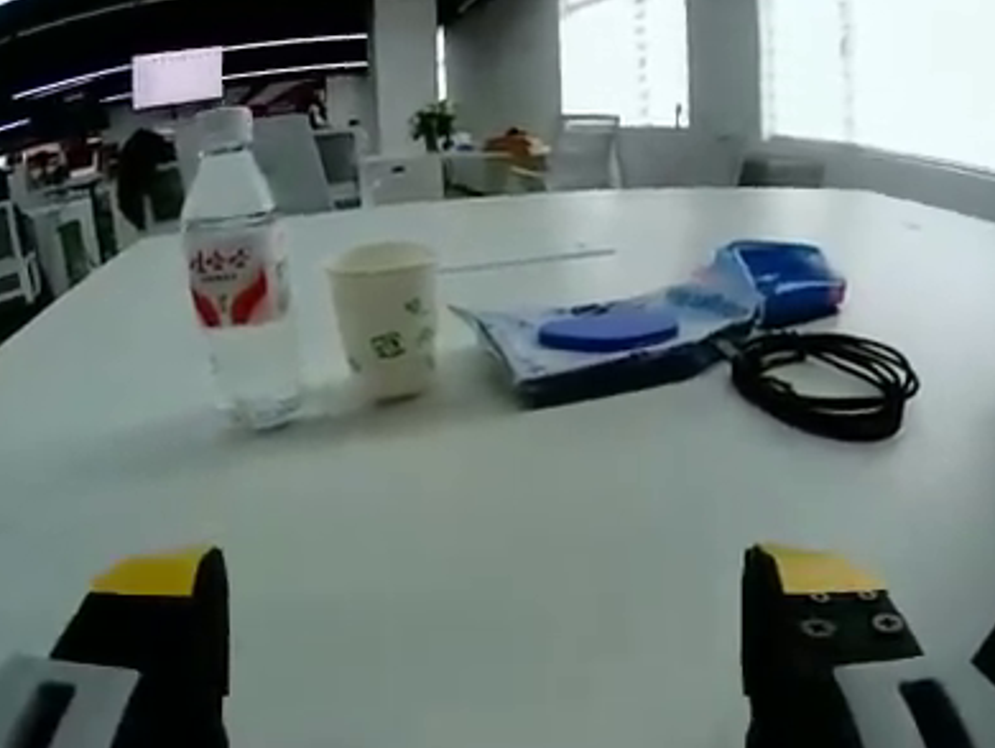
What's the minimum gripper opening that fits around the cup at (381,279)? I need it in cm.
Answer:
It's about 6 cm across.
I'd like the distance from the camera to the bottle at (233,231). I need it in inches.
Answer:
10 in or so.
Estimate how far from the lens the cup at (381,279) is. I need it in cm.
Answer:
Looks like 29 cm.
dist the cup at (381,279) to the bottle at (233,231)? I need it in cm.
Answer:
That's roughly 8 cm.
